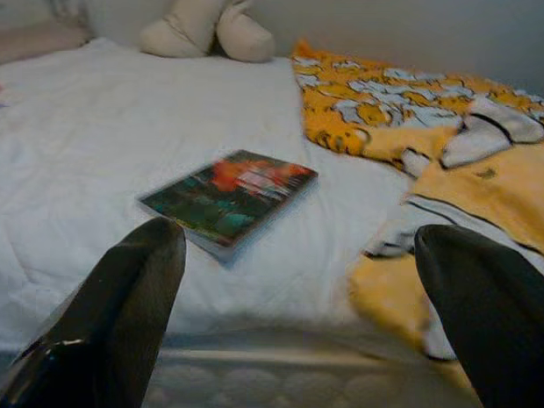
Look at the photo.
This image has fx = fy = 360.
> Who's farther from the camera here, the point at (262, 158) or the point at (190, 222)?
The point at (262, 158).
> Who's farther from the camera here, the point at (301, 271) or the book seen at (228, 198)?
The book seen at (228, 198).
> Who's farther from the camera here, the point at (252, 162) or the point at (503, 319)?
The point at (252, 162).
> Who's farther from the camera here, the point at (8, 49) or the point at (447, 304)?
The point at (8, 49).
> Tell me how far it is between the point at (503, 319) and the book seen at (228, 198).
Approximately 39.3 cm.
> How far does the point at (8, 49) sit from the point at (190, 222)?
Approximately 96.7 cm.
